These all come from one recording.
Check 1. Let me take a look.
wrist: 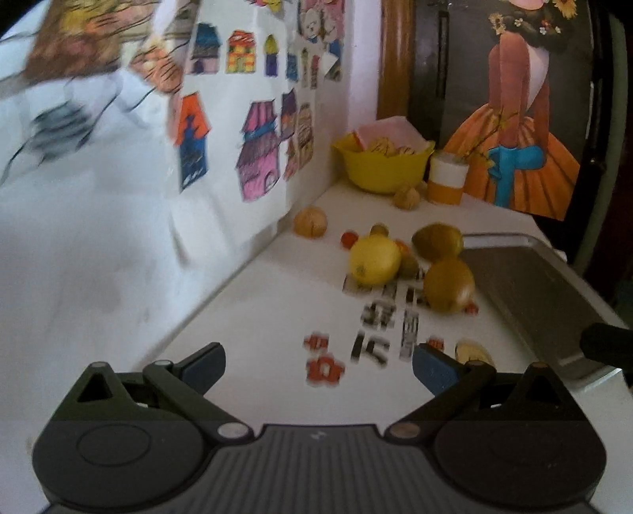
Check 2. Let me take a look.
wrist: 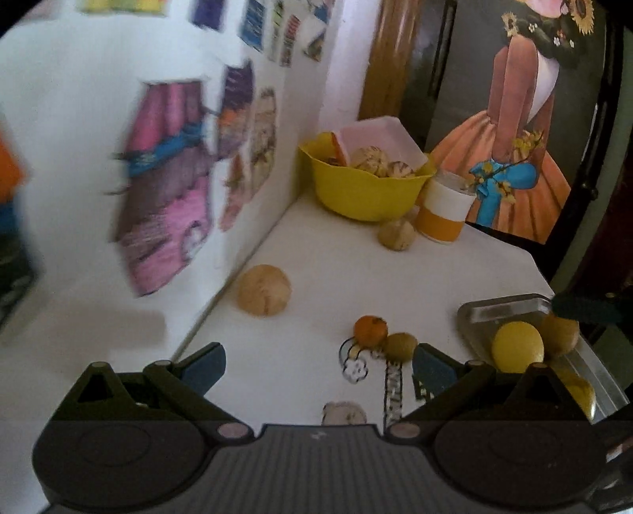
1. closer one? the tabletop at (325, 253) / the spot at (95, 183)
The spot at (95, 183)
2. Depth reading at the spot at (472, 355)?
10.1 inches
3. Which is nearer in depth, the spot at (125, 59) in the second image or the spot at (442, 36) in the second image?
The spot at (125, 59) in the second image
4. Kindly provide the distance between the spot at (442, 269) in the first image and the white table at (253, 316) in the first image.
7.5 inches
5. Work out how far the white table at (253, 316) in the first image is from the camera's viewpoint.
10.7 inches
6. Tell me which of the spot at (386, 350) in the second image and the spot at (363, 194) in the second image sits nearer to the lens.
The spot at (386, 350) in the second image
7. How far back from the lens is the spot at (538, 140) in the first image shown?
27.8 inches
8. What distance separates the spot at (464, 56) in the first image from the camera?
24.6 inches
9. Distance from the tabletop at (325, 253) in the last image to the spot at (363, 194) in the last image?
4.0 inches
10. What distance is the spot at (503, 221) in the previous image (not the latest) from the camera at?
20.6 inches
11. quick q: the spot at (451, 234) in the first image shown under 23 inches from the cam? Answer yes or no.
Yes
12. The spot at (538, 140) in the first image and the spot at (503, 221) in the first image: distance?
20.8 inches
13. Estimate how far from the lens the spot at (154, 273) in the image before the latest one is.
8.2 inches
